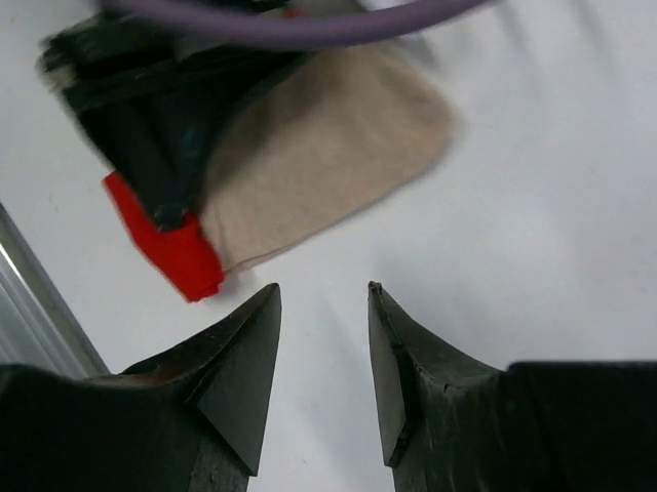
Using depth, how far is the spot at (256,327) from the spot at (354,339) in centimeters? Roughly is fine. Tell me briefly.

It comes to 14 cm.

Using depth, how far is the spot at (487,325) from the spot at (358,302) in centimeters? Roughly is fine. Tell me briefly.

It comes to 7 cm.

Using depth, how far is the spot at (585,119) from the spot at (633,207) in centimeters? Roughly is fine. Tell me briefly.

It comes to 5 cm.

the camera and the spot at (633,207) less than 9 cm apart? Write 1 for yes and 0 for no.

0

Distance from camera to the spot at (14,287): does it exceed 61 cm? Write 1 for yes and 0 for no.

0

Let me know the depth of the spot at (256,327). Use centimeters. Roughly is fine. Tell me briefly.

Maybe 11 cm.

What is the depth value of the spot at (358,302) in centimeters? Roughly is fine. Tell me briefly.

The depth is 24 cm.

